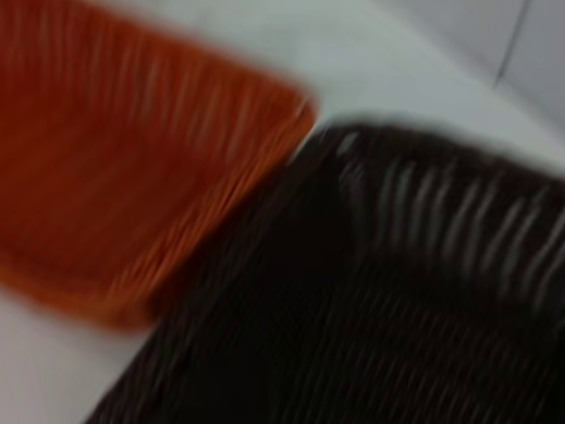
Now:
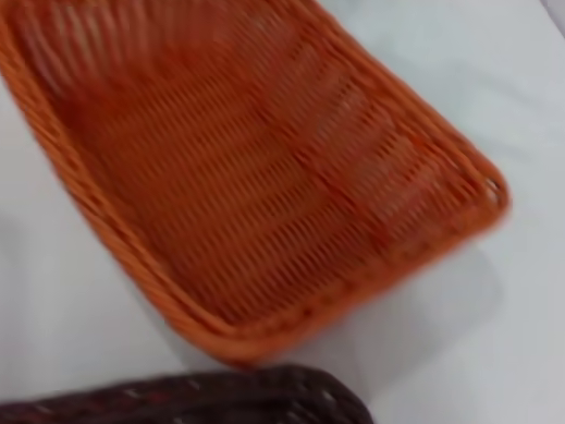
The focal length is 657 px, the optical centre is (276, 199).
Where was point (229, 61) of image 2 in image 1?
[27, 79]
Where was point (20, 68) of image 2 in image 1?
out of view
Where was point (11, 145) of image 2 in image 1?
out of view
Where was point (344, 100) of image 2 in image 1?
[147, 75]
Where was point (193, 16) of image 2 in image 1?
out of view
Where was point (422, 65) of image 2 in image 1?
[217, 26]
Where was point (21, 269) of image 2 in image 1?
out of view
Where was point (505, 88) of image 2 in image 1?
[297, 22]
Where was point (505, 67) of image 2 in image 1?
[291, 3]
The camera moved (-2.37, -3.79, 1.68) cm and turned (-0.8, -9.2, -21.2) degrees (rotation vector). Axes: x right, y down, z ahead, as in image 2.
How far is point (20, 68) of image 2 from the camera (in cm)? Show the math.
In image 1: out of view, so can't triangulate
Estimated depth ≈ 35.4 cm
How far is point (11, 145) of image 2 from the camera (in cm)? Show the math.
In image 1: out of view, so can't triangulate
Estimated depth ≈ 43.3 cm
